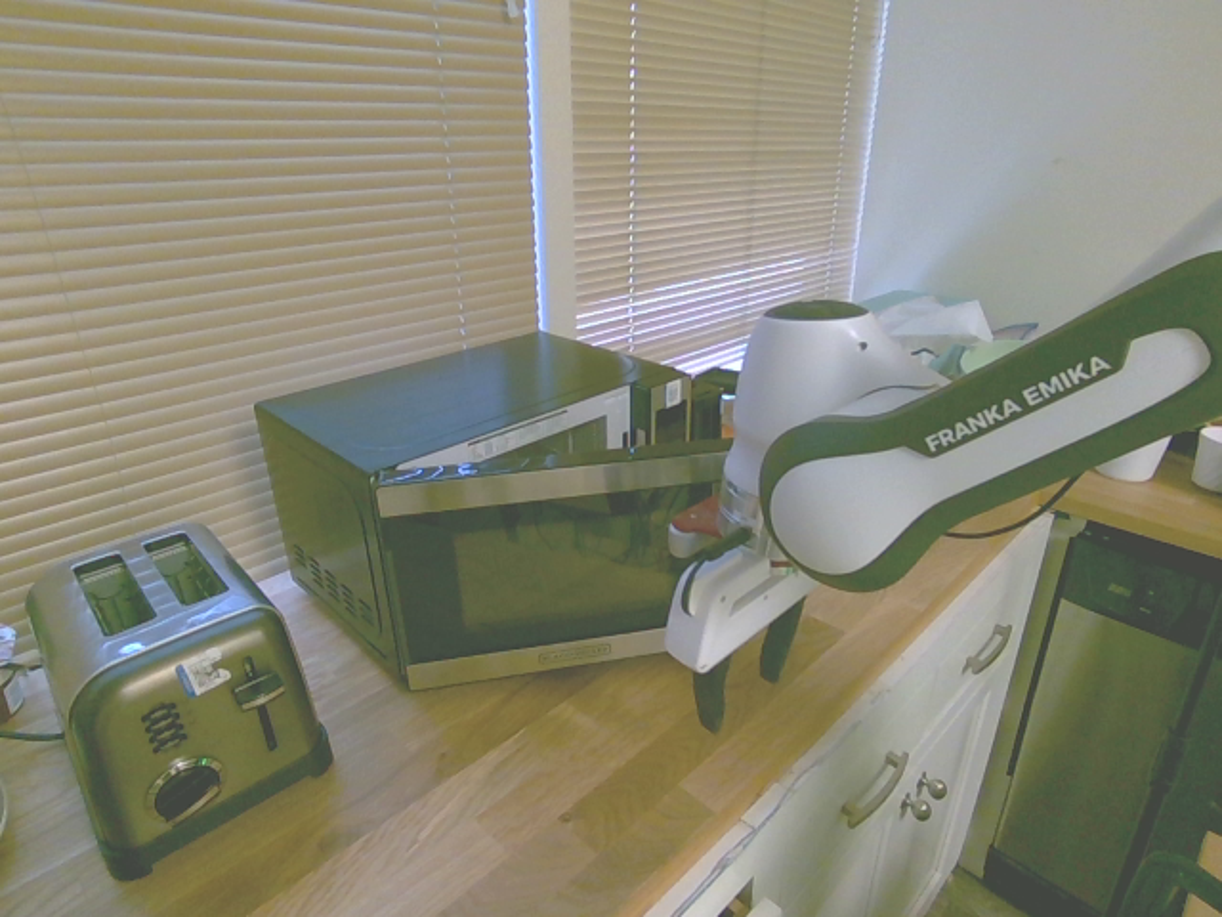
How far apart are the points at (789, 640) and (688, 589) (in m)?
0.190
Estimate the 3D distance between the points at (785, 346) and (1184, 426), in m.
0.221
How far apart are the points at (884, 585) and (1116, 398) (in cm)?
14.3
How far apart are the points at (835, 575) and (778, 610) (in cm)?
20.0
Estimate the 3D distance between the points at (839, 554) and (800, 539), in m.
0.022
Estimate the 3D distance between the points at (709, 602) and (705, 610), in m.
0.006
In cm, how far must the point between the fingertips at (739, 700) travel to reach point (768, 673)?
4.0
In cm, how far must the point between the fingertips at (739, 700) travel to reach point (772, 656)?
4.8
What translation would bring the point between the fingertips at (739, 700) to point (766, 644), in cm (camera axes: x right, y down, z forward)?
2.6, -4.5, 1.4
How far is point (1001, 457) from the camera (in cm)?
34.8
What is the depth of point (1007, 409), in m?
0.341
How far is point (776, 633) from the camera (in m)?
0.661
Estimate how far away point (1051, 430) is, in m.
0.334
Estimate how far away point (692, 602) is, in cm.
52.4
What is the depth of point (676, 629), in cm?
54.0
